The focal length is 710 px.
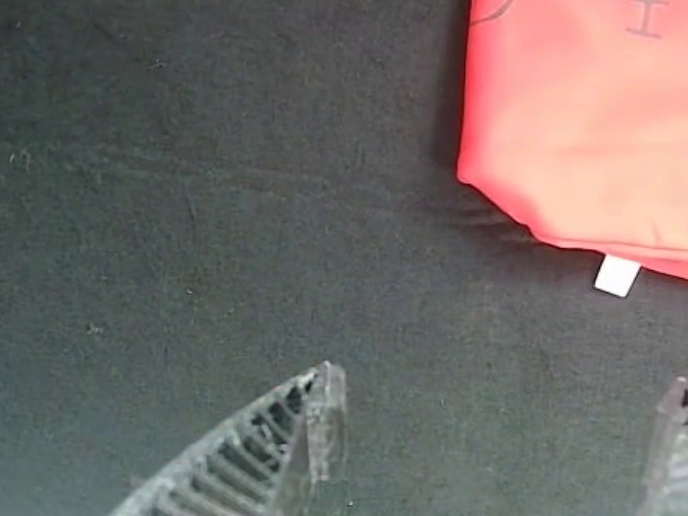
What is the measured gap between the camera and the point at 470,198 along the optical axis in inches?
11.89

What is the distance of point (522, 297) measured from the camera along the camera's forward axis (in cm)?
30.1

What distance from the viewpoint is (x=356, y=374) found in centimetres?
29.6

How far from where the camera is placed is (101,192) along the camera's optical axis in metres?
0.295

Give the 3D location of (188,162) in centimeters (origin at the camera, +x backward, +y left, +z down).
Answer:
(-29.7, 6.4, -3.9)

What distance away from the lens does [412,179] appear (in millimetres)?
301

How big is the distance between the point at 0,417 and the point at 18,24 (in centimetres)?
15.9

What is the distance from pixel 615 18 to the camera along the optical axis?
11.10 inches

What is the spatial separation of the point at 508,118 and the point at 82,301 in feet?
0.608

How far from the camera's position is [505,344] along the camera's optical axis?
11.80 inches

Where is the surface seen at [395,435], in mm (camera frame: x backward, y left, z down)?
(-296, -22, 74)

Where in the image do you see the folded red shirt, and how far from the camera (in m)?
[652,96], 0.282 m

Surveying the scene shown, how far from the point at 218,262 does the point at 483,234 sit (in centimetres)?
11.2

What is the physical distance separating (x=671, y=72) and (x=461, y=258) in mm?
110

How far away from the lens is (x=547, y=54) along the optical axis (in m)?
0.279
